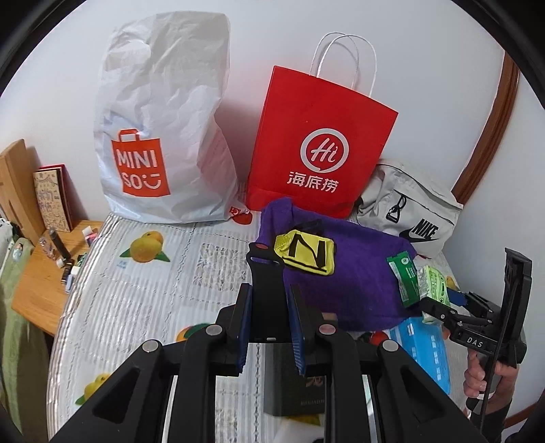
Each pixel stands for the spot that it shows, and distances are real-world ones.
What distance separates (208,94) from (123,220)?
0.892ft

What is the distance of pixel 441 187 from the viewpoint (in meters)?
0.43

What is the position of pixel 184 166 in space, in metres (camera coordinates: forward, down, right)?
(0.235, -0.088, -0.105)

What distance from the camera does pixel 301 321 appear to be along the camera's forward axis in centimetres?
8.5

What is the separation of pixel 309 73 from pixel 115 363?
1.865 feet

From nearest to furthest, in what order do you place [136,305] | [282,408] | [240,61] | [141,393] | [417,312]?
[141,393]
[282,408]
[136,305]
[240,61]
[417,312]

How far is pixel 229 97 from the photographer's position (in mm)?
341

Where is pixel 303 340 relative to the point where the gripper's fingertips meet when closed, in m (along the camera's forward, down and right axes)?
(-0.057, 0.005, 0.014)

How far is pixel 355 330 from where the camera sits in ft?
0.92

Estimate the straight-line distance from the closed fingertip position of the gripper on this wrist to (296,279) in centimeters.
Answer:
19.7

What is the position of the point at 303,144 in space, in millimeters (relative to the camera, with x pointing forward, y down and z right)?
(314, -151, 56)

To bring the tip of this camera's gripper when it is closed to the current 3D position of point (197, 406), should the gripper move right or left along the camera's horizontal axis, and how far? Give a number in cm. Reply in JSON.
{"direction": "left", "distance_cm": 2.0}

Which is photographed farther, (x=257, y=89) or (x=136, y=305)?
(x=257, y=89)

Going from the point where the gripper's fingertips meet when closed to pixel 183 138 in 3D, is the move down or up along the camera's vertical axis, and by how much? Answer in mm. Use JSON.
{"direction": "up", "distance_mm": 149}

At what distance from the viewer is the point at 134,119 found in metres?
0.18

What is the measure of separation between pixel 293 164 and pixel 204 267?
22.4 cm

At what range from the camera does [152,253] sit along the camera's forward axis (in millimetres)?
295

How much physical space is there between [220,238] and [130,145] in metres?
0.21

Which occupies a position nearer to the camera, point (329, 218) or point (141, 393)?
point (141, 393)

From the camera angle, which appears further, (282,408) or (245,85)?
(245,85)

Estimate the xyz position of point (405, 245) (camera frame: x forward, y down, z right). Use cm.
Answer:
(41.1, 1.9, 31.7)

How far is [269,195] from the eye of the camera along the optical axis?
39.1 centimetres

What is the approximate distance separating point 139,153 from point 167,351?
23.6 centimetres

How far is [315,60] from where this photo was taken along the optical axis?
0.29m

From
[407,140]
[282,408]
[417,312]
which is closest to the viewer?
[282,408]

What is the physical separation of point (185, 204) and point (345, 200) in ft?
1.00

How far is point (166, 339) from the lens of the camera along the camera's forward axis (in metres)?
0.22
